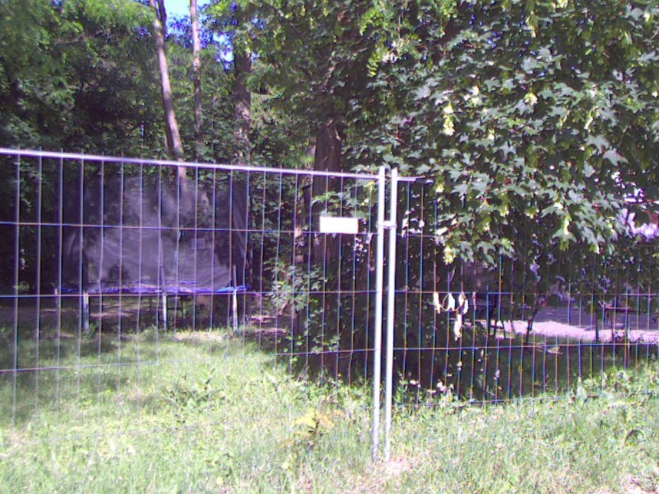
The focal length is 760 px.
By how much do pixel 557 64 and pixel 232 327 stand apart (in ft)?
30.5

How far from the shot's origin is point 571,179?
15.5 feet

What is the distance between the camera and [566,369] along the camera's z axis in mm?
9404

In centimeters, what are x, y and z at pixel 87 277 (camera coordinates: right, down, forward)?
(-478, 57, 1463)

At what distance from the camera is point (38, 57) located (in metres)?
6.65

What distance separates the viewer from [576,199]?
15.3 feet

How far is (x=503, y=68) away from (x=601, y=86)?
2.18 feet

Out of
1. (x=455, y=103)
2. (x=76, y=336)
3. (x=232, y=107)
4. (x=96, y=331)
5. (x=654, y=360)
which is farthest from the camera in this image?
(x=232, y=107)

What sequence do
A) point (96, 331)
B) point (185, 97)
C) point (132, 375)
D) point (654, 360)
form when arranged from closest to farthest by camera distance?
point (132, 375)
point (654, 360)
point (96, 331)
point (185, 97)

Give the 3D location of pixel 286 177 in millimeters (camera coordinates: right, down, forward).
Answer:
(-1111, -1689, 19197)

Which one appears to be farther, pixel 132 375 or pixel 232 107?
pixel 232 107

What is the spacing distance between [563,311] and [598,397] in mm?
19657

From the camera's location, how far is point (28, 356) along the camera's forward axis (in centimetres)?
959

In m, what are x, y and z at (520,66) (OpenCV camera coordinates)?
(1.21, -1.10, 4.91)

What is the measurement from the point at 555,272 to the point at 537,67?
3.75 meters

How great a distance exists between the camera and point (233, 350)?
32.9 feet

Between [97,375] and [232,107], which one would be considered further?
[232,107]

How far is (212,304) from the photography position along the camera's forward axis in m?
17.5

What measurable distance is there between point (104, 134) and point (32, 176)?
26.1 ft

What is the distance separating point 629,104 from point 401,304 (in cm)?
263

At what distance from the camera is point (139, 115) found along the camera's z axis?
28.6 m

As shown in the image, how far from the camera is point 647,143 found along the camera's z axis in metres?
5.10

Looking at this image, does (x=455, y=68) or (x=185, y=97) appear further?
(x=185, y=97)
